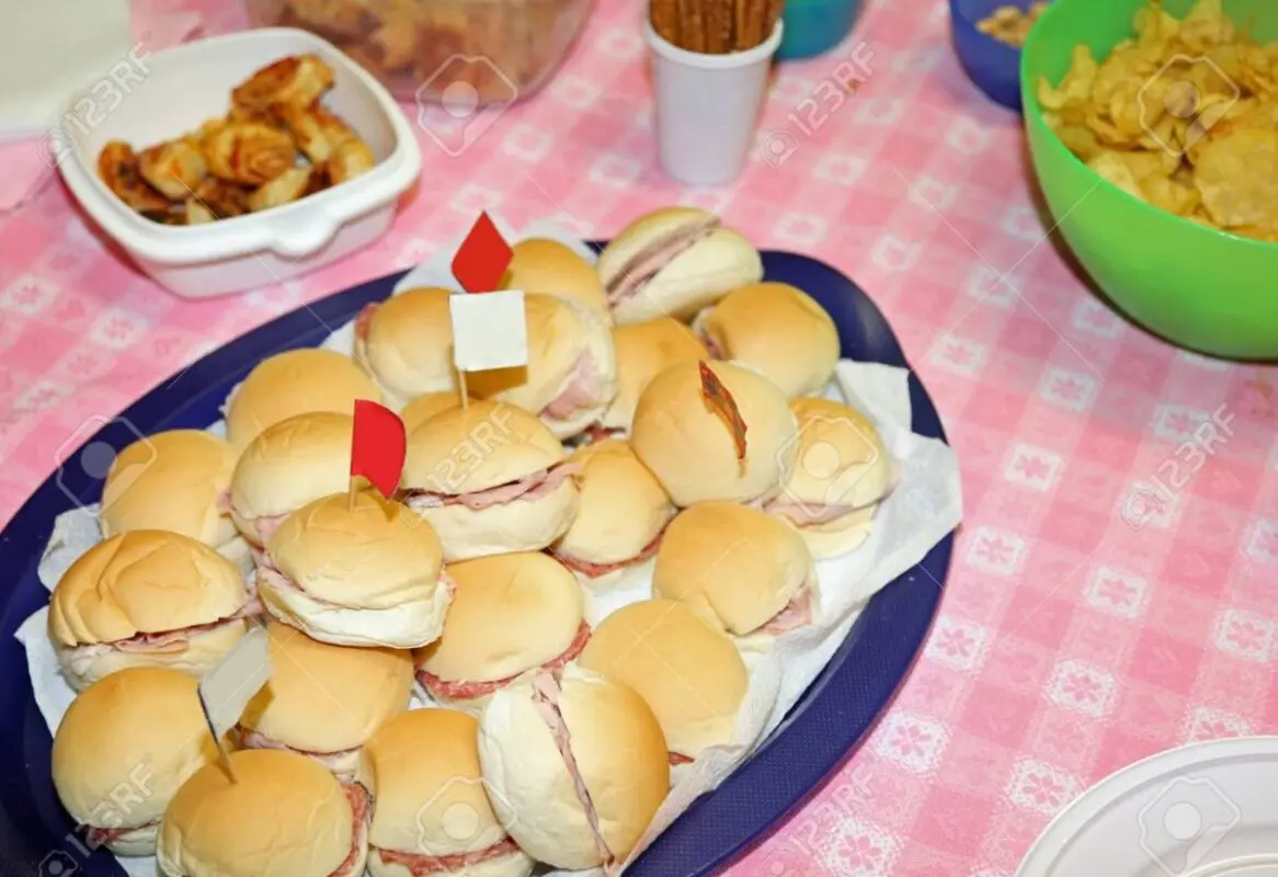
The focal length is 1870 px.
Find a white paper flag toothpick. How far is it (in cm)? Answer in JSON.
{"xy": [234, 685], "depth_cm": 51.8}
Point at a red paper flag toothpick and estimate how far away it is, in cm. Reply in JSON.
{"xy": [377, 446], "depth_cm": 55.4}
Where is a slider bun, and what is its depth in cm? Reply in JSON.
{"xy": [597, 755], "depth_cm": 54.4}
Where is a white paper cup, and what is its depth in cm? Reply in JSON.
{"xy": [707, 107], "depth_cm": 76.6}
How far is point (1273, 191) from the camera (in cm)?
65.6
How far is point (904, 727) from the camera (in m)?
0.611
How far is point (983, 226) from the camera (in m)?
0.779
